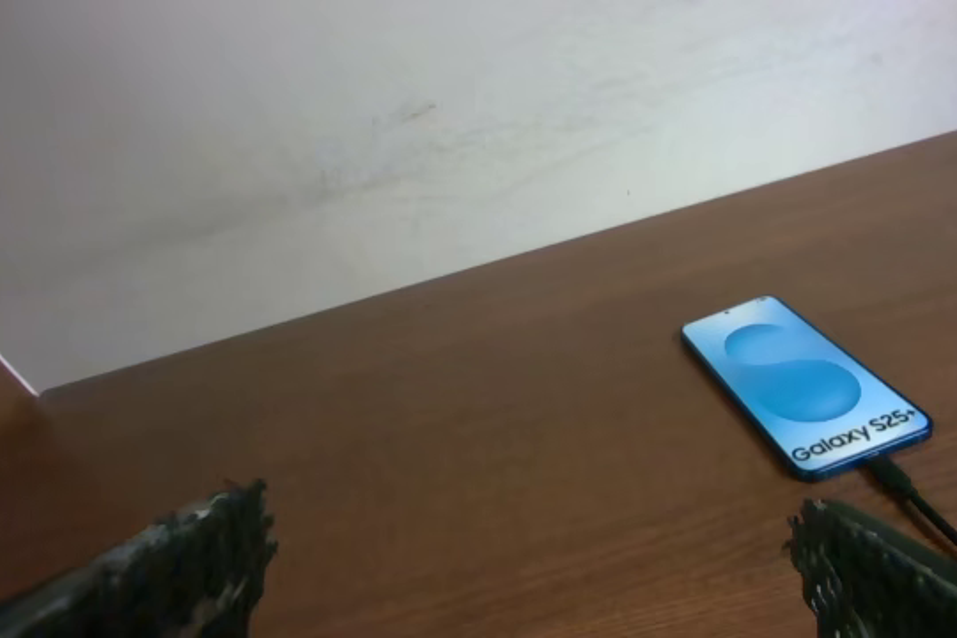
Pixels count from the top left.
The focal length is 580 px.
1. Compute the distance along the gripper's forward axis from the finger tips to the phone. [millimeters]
186 millimeters
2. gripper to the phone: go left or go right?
right
